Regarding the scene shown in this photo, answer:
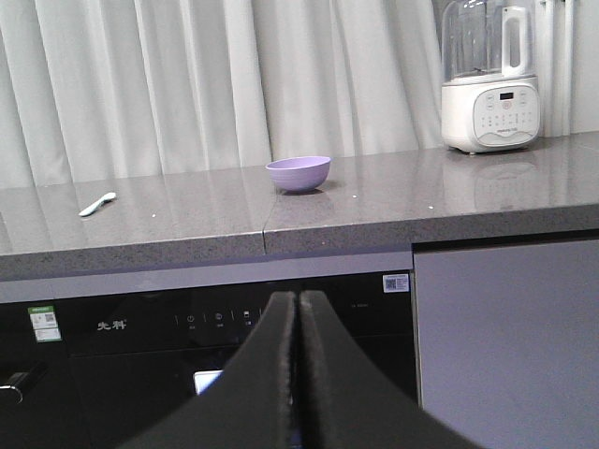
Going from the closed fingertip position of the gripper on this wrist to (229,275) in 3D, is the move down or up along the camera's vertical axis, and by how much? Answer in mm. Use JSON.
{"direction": "down", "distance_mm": 79}

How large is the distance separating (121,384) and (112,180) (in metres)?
0.714

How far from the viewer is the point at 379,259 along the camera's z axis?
746 millimetres

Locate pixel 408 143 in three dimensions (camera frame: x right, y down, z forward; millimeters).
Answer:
(312, -187, 1307)

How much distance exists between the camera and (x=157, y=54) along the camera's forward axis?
1300mm

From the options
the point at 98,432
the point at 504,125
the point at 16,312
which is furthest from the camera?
the point at 504,125

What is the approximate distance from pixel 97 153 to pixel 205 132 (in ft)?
1.099

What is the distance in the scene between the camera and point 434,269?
29.12 inches

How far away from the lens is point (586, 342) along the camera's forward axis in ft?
2.435

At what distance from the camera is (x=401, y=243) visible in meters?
0.730

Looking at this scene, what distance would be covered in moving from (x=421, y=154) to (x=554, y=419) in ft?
2.196

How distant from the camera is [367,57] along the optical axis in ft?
4.110

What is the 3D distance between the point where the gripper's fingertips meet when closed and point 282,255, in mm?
636

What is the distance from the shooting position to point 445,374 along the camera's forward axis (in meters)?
0.795

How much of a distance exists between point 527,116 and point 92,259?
3.093 ft

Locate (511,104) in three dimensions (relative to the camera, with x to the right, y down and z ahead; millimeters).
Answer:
(486, -240, 1063)

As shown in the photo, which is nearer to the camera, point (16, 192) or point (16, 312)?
point (16, 312)

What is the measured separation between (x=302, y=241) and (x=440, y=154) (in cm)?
61.8

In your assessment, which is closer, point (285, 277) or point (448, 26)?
point (285, 277)

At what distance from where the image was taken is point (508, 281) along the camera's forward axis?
2.361 feet

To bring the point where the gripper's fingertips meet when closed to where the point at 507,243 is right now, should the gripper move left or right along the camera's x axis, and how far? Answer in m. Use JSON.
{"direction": "right", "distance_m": 0.317}

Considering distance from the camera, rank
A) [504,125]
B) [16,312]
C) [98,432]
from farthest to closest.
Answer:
1. [504,125]
2. [98,432]
3. [16,312]

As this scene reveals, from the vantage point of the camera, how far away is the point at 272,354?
8.2 cm

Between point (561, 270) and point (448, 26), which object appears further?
point (448, 26)

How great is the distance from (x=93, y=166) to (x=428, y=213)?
3.486 feet

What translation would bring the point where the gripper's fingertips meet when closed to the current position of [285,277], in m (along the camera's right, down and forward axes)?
(-0.019, 0.081, 0.644)

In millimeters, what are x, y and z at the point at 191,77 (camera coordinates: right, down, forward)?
(-297, -373, 1310)
